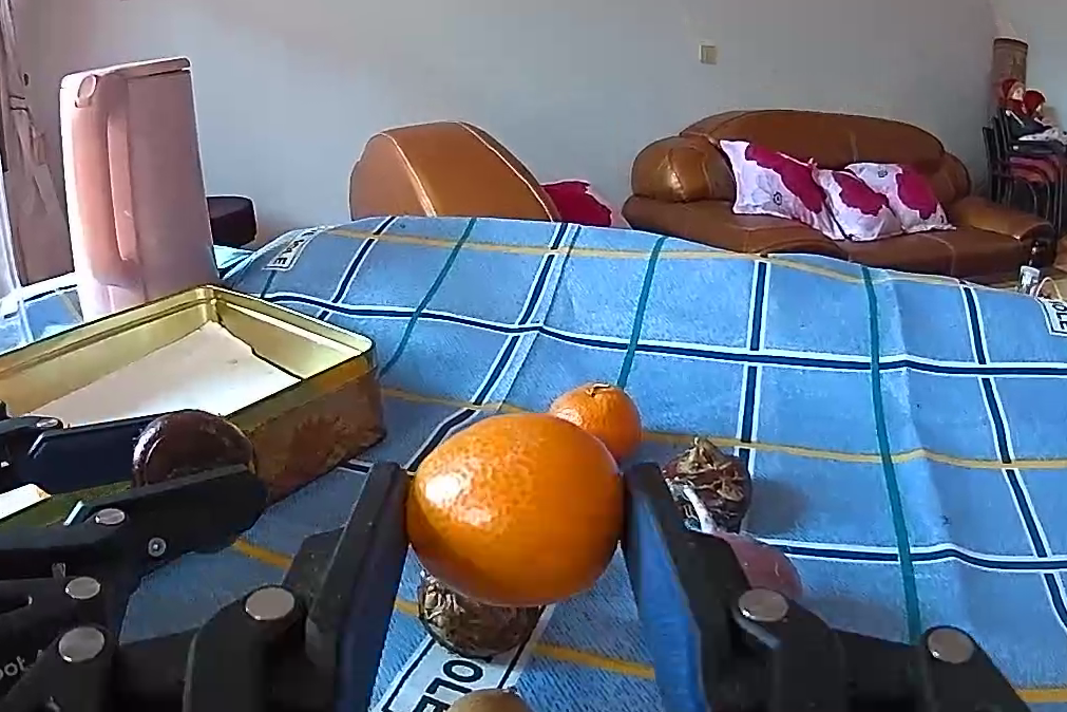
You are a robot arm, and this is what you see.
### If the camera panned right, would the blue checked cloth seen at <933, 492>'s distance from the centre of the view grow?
no

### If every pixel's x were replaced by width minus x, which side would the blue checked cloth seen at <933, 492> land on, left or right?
left

